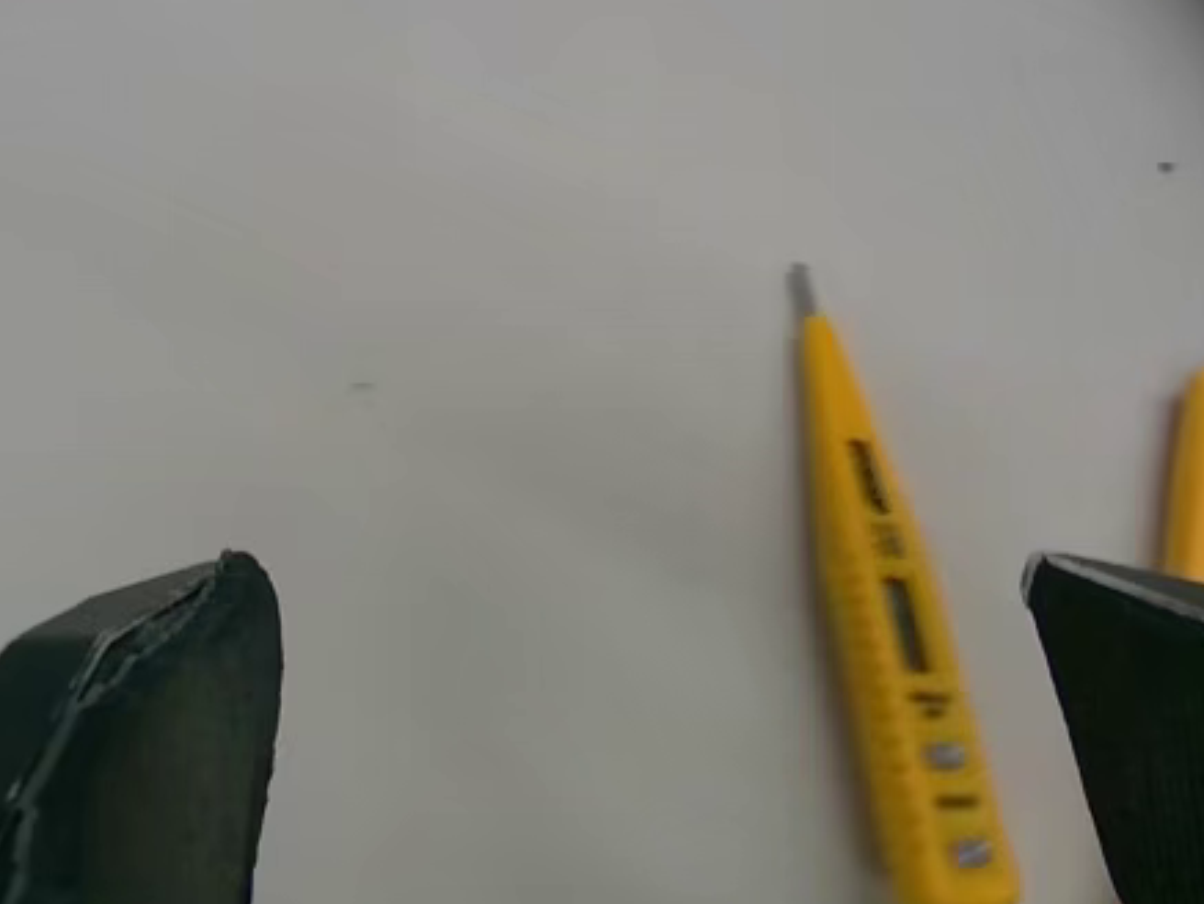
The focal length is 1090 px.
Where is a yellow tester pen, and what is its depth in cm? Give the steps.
Position in the image: (940, 836)
Edge pixels: (826, 610), (935, 580)
Size in the image = √((935 - 826)² + (610 - 580)²) = 113 px
Real size ≈ 1.7 cm
Distance from the camera = focal length · real size / size in the image = 1090 · 1.7 / 113 = 16.4 cm
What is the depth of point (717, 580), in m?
0.177
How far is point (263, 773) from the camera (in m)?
0.093
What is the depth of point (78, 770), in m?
0.061
